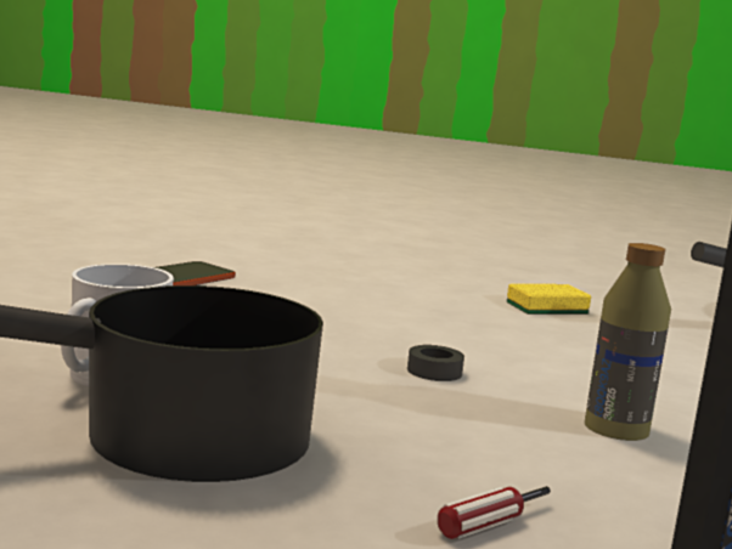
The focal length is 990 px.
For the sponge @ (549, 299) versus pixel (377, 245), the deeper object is pixel (377, 245).
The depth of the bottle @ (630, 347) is 803 mm.
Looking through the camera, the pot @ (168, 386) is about 651 mm away.
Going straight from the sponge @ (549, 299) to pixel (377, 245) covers 387 mm.
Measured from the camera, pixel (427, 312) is 1160 mm away.
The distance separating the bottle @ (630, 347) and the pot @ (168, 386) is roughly 377 mm.
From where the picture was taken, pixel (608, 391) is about 817 mm away.
